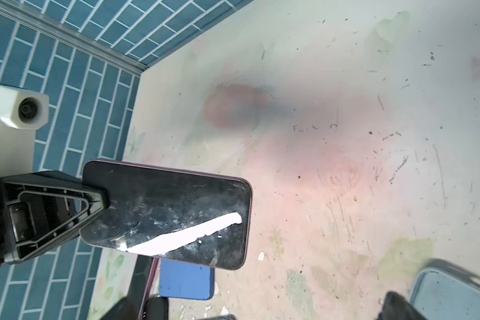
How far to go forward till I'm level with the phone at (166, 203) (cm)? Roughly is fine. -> about 11cm
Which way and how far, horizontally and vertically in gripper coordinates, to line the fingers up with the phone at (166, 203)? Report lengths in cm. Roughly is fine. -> left: 7cm, down: 4cm
